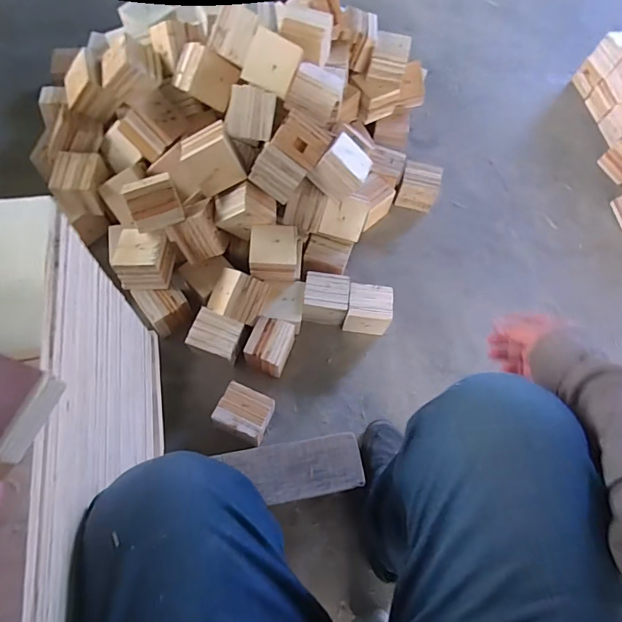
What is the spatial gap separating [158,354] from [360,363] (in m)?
0.426

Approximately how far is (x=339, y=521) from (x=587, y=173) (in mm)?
1188

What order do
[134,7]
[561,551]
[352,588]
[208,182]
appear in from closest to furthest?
[561,551] → [352,588] → [208,182] → [134,7]

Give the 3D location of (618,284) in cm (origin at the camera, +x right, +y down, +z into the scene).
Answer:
(79.5, -6.9, 110.3)

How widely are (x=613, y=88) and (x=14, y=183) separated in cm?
186.8

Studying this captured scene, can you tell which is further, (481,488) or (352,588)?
(352,588)

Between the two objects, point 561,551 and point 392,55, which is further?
point 392,55

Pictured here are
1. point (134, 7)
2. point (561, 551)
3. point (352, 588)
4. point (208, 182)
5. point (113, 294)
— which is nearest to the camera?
point (561, 551)

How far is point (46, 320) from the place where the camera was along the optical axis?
40.8 centimetres

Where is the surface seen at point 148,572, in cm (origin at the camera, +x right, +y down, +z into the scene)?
(-13.6, 21.9, 35.9)

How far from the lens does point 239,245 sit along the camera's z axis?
3.129 ft

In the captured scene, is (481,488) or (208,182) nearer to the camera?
(481,488)

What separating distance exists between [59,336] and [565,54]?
5.774 feet

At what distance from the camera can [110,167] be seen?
38.88 inches

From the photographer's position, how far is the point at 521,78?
1.397 m

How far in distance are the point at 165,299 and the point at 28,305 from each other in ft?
1.606

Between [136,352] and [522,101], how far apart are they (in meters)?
1.368

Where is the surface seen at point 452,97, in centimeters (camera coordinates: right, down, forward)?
(43.9, -66.5, 132.8)

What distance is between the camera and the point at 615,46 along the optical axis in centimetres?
124.8

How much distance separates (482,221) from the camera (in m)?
1.139

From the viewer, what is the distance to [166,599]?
1.143 ft

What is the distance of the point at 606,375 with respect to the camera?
426 mm

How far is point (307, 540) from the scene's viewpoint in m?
0.798
